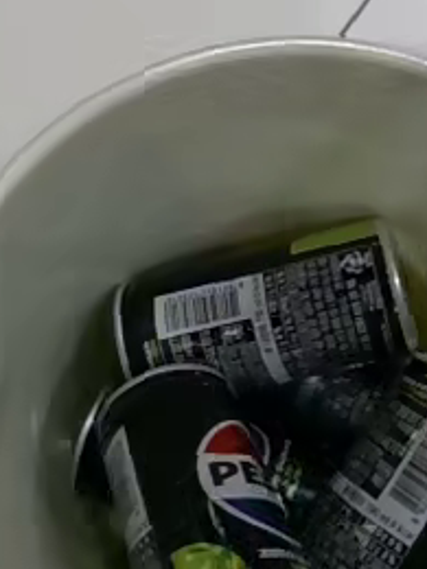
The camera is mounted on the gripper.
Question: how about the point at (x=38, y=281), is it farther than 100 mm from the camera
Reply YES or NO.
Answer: YES

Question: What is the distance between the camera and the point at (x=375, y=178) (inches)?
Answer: Depth: 12 in.

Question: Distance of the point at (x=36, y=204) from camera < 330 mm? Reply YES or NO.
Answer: YES

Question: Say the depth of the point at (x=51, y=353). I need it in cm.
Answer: Maybe 31 cm.

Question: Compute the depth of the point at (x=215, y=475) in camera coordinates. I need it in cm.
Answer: Close to 26 cm.

